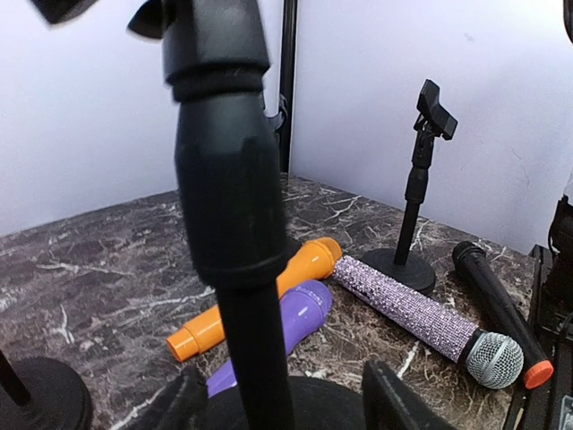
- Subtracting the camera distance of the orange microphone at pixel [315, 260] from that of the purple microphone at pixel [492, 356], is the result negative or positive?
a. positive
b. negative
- b
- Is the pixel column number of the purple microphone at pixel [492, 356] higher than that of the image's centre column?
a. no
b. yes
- b
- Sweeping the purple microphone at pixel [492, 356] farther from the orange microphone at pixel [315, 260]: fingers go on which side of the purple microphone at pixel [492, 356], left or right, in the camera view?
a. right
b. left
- b
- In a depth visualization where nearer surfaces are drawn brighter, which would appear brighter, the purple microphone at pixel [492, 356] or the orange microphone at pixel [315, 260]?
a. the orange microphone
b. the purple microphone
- b
